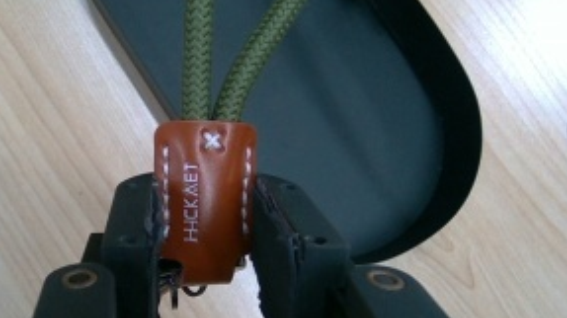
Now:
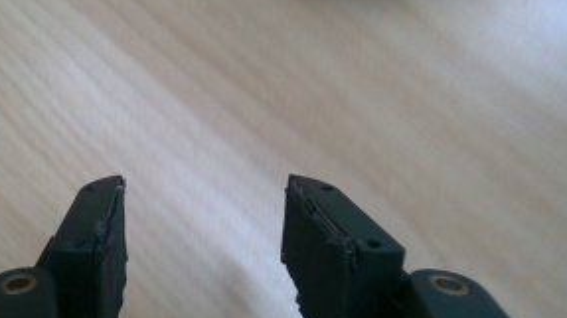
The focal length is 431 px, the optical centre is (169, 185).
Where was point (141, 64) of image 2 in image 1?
hidden
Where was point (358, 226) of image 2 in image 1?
on the gripper
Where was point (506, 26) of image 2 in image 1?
hidden
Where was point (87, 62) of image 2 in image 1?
hidden
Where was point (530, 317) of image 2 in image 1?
out of view
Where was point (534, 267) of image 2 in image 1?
out of view
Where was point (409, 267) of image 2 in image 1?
on the gripper
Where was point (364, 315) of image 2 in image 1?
on the gripper
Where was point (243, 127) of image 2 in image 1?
out of view
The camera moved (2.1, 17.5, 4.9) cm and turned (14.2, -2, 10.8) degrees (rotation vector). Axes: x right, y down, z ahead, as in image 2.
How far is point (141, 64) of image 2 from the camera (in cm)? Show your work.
Same point in image 1: hidden, so can't triangulate
Estimated depth ≈ 17.8 cm
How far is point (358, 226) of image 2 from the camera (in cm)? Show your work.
Same point in image 1: it moves with the camera, so can't triangulate
Estimated depth ≈ 7.6 cm
